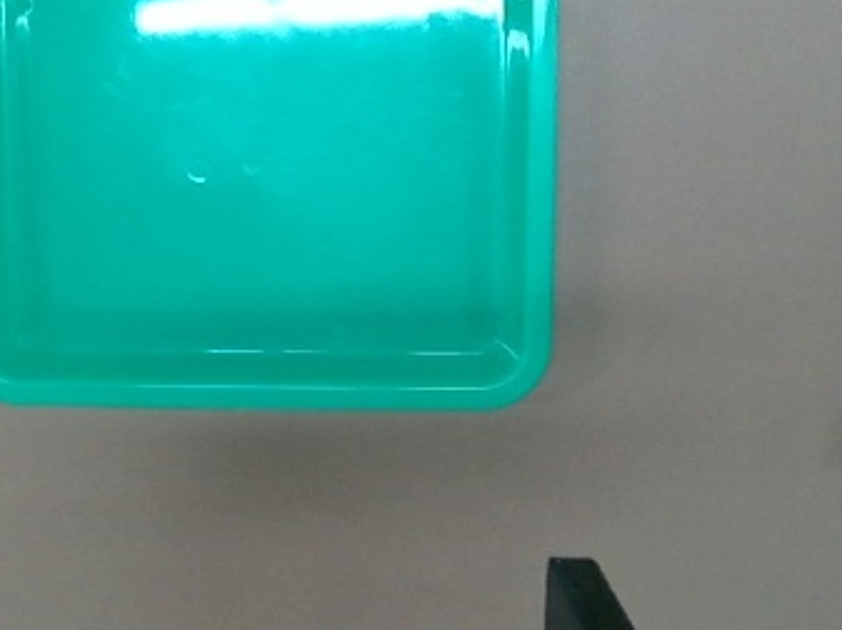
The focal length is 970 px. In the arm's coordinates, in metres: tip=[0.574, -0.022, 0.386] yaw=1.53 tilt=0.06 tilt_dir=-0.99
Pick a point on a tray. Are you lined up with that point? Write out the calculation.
Tray: pixel (253, 151)
Where the gripper would land: (343, 236)
Gap right in the image ≈ -0.050 m
Gap up in the image ≈ 0.049 m
Image right, in the arm's axes = (cos(yaw), sin(yaw)) = (cos(1.53), sin(1.53)) = (0.041, 0.999)
Image up, in the arm's axes = (-sin(yaw), cos(yaw)) = (-0.999, 0.041)
Move = gap right · image right + gap up · image up = -0.050 · (0.041, 0.999) + 0.049 · (-0.999, 0.041) = (-0.051, -0.048) m
Goal = tip + move = (0.574, -0.022) + (-0.051, -0.048) = (0.523, -0.070) m
Length of the move = √((-0.051)² + (-0.048)²) = 0.070 m
Lined up (within 0.02 m)? 0.070 ≥ 0.02, so no
